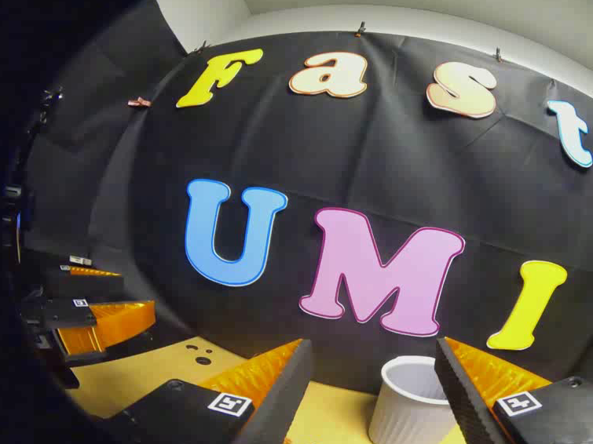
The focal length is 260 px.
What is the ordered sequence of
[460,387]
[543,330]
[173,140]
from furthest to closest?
1. [173,140]
2. [543,330]
3. [460,387]

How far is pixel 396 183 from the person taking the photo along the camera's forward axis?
0.529 meters

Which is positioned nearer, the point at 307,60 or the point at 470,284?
the point at 470,284

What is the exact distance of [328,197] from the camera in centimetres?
58.8

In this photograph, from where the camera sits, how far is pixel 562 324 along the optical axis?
331mm

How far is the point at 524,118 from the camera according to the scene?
40.0 cm

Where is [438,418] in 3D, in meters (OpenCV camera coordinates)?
(0.204, 0.390, 0.252)

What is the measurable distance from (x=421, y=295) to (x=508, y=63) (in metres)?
0.826

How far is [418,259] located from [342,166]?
0.304 metres

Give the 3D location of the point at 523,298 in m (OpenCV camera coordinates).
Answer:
(0.536, 0.217, 0.399)

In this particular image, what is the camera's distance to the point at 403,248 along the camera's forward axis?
0.519 m

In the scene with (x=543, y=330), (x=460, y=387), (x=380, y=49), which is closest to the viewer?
(x=460, y=387)

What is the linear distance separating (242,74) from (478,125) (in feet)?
2.503

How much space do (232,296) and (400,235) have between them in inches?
19.93

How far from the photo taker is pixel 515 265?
0.418 m

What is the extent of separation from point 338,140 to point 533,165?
0.505 m

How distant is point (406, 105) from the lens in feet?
1.743

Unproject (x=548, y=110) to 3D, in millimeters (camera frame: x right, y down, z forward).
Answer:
(648, -388, 361)

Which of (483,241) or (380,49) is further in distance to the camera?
(380,49)

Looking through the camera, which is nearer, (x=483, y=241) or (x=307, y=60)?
(x=483, y=241)

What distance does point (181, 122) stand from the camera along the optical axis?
807 mm

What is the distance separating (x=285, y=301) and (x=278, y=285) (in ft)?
0.175

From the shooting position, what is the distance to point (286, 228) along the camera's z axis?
24.65 inches
